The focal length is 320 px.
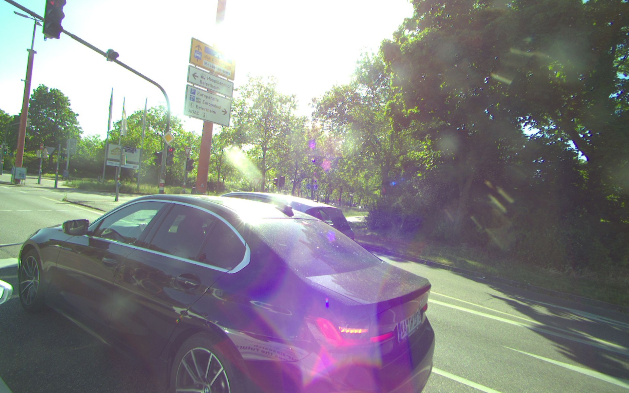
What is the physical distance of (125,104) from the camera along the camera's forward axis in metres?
36.4

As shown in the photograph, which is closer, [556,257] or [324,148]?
[556,257]

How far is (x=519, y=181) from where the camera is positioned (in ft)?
51.4

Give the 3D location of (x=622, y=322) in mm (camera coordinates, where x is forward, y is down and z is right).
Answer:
(6773, 2365, 6435)

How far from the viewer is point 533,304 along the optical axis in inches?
286

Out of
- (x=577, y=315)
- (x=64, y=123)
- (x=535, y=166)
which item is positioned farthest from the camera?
(x=64, y=123)

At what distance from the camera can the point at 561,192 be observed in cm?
1469

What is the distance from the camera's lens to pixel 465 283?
344 inches

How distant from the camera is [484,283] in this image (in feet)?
30.1

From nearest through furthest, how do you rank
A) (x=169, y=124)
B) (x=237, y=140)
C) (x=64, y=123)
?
(x=237, y=140) < (x=169, y=124) < (x=64, y=123)

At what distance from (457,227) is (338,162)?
17.1 m

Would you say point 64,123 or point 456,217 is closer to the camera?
point 456,217

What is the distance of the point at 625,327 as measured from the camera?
20.5 ft

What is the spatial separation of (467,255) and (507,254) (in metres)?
1.33

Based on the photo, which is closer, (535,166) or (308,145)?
(535,166)

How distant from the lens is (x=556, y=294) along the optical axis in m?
8.62

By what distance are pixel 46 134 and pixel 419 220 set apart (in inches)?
2543

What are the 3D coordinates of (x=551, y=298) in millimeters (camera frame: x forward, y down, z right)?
(8320, 2309, 6073)

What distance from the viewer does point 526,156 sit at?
14140mm

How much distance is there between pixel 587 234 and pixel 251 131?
28.9 m

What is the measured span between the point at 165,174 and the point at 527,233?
266 ft

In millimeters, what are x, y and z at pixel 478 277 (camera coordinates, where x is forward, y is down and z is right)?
(10029, 2165, 5029)

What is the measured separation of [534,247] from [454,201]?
541 cm
